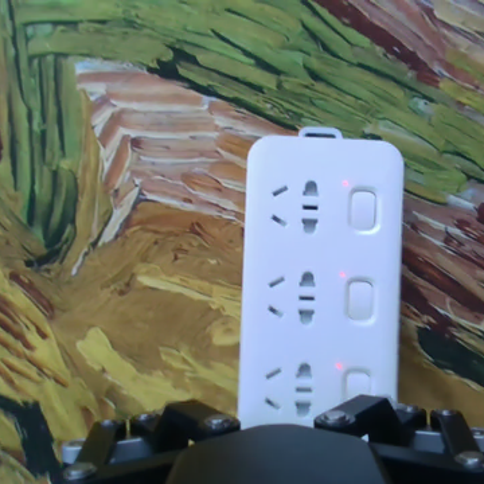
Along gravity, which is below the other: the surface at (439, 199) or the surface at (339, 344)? The surface at (439, 199)
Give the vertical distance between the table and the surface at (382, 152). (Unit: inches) 1.1 inches
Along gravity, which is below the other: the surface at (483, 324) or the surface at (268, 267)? The surface at (483, 324)
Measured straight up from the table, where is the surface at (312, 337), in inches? 1.1 inches
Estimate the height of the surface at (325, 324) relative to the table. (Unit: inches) 1.1 inches
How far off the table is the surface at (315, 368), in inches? 1.1 inches
